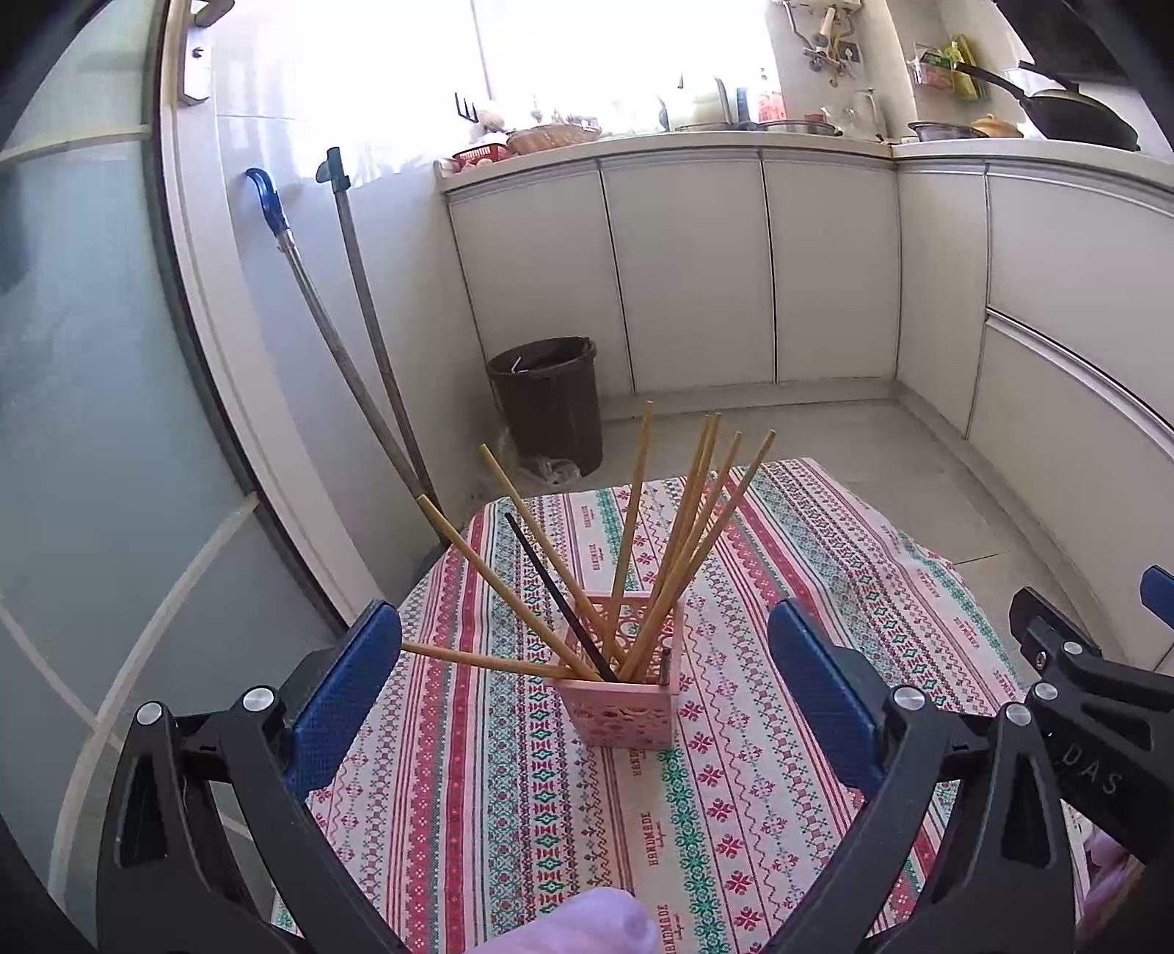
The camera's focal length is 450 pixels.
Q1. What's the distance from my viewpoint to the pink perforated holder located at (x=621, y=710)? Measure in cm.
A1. 24.9 cm.

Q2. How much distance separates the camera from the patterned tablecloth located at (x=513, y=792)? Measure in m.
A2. 0.267 m.

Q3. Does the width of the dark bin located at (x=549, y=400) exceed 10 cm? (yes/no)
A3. Yes.

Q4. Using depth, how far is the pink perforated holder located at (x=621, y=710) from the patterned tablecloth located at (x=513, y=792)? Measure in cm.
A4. 11.5 cm.

